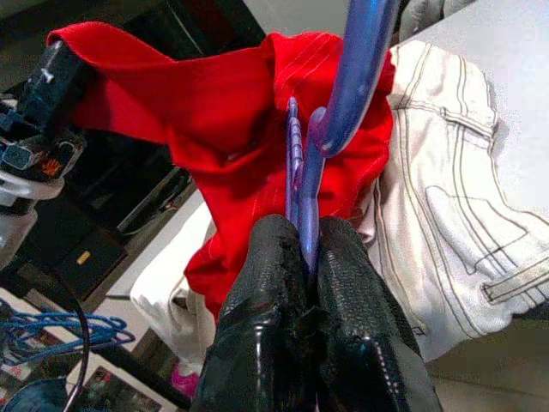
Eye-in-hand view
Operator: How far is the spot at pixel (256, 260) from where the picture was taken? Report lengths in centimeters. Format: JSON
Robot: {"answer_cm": 7.0}
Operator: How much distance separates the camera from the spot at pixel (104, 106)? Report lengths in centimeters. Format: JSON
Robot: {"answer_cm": 24.4}
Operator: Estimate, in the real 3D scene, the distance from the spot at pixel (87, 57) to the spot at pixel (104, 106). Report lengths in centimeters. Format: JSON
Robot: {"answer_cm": 3.8}
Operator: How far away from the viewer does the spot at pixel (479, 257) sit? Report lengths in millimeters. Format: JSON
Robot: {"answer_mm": 211}
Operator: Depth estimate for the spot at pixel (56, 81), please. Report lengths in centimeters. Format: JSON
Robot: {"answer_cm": 22.2}
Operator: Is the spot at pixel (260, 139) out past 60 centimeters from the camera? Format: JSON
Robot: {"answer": false}
